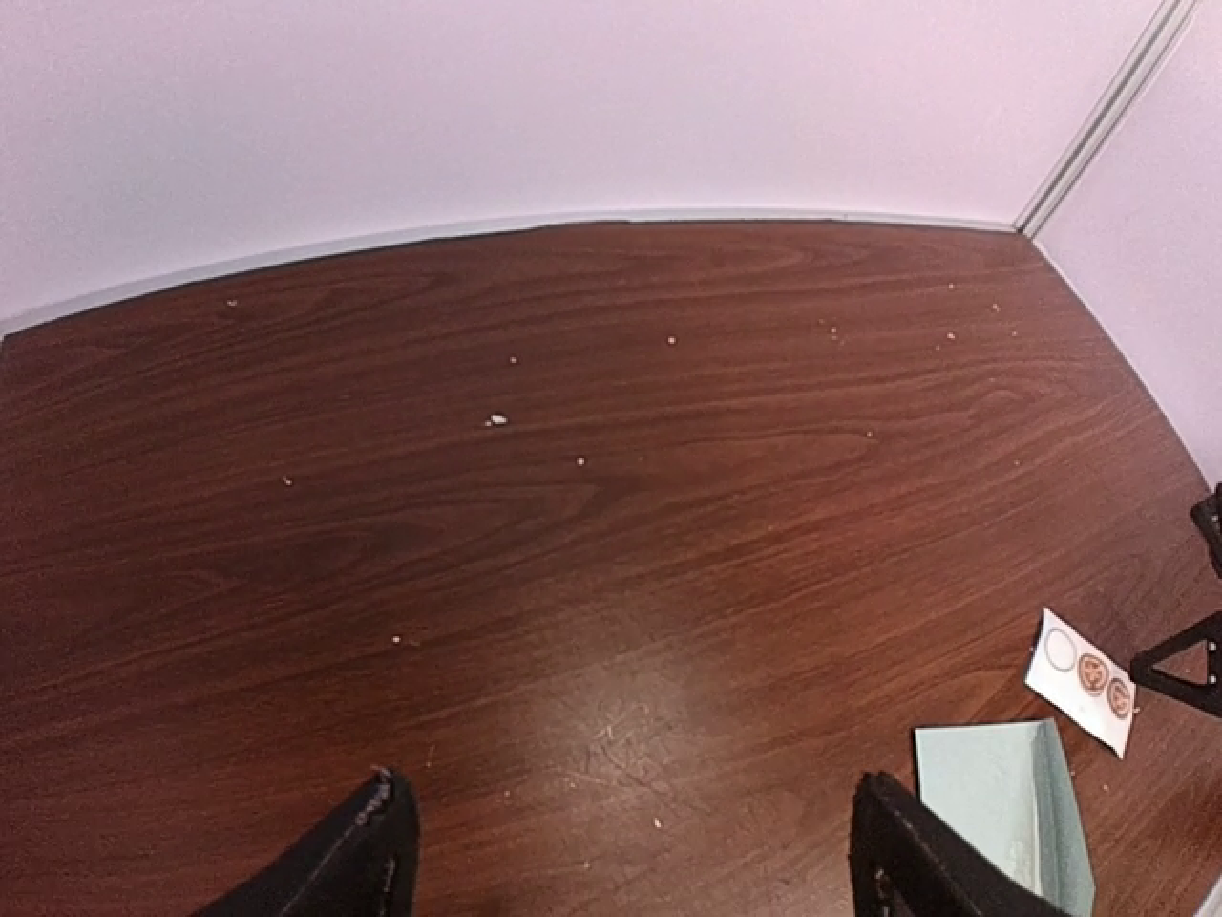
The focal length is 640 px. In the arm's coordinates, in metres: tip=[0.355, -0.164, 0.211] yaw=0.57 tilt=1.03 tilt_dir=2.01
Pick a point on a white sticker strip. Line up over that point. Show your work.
White sticker strip: at (1072, 673)
Spot straight below the gripper: (541, 838)
Offset right in the picture ≈ 0.356 m
Offset up in the picture ≈ 0.082 m
Picture right, in the arm's axes = (cos(yaw), sin(yaw)) = (cos(0.57), sin(0.57)) = (0.842, 0.540)
Picture up, in the arm's axes = (-sin(yaw), cos(yaw)) = (-0.540, 0.842)
Move = offset right × picture right + offset up × picture up = 0.356 × (0.842, 0.540) + 0.082 × (-0.540, 0.842) = (0.255, 0.261) m
Target = tip + move = (0.355, -0.164) + (0.255, 0.261) = (0.610, 0.097) m
Distance to move = √(0.255² + 0.261²) = 0.365 m
Lined up before the move (within 0.02 m)? 0.365 ≥ 0.02, so no
